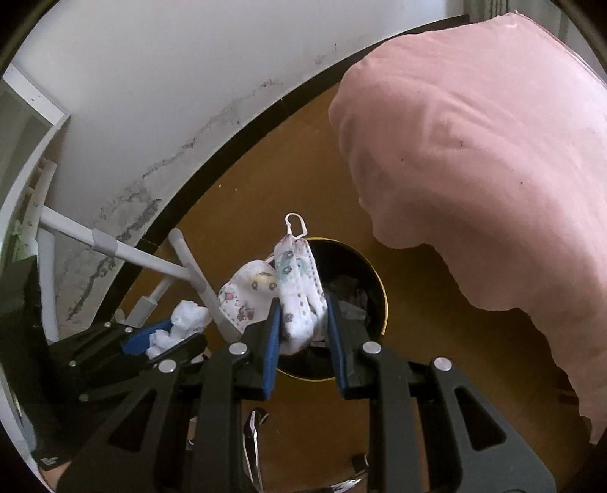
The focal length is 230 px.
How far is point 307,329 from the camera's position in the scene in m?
0.10

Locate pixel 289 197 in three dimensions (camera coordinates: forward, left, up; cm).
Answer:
(72.7, 4.9, 16.4)

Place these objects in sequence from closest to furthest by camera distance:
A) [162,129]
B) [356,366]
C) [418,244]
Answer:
[356,366], [418,244], [162,129]

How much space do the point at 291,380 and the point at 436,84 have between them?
69.5 cm

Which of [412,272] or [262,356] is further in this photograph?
[412,272]

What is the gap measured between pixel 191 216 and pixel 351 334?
90.6 centimetres

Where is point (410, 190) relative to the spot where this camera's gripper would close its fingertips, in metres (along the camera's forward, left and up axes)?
(0.127, -0.125, 0.108)

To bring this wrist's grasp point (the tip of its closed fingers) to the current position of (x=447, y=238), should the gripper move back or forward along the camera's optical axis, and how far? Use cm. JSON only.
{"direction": "forward", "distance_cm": 13.1}

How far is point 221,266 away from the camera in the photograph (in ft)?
2.38

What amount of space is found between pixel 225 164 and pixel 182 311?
791mm

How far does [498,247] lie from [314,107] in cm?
88.9

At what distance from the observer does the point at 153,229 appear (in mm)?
796

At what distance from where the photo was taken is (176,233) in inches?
32.41

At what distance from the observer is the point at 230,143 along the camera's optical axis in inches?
30.95

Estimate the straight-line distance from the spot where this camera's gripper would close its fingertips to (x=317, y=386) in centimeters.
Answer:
51.9

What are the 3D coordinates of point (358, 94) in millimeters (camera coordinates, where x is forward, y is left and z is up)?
(277, -76, 221)

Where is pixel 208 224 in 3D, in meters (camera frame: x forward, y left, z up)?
(0.802, 0.352, 0.090)

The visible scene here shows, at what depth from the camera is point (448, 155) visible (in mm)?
201

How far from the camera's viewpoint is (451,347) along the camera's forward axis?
1.492 ft

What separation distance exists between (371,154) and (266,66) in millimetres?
657

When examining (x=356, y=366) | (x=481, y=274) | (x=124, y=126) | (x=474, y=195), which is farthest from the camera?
(x=124, y=126)

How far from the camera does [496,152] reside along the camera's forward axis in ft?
0.55

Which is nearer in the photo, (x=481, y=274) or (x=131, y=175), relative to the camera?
(x=481, y=274)

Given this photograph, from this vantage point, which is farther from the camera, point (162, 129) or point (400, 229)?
point (162, 129)

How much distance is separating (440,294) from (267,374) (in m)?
0.56

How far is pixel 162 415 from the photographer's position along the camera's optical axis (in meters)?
0.04

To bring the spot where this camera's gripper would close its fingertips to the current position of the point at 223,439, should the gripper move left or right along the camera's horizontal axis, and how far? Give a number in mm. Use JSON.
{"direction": "left", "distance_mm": 20}
